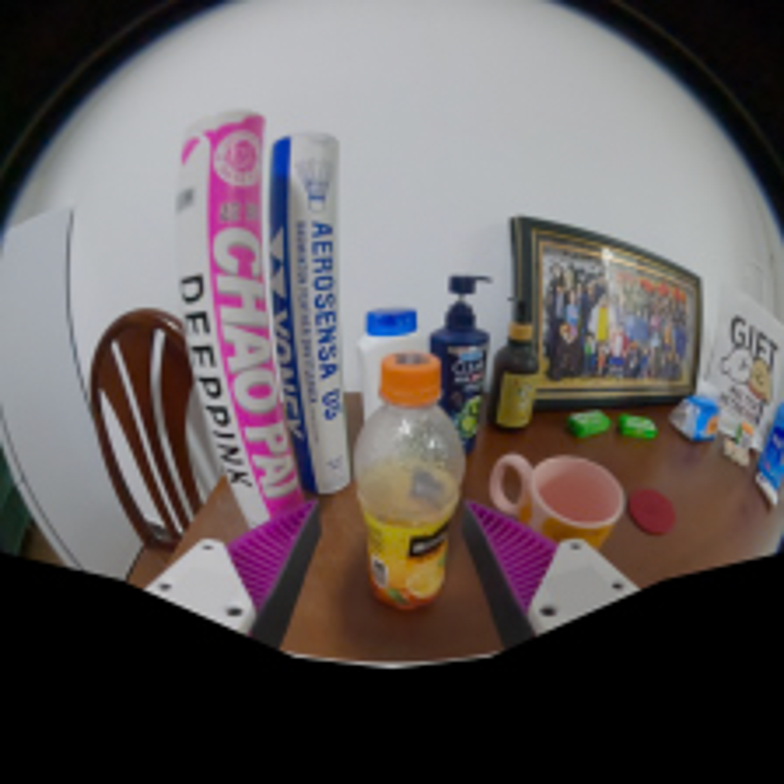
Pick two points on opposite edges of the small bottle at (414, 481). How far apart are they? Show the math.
Actual span: about 5.8 cm
Endpoints: (358, 481), (460, 481)
Span in pixels = 460 - 358 = 102 px
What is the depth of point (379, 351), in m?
0.306
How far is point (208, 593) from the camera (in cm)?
6.1
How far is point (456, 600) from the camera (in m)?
0.223
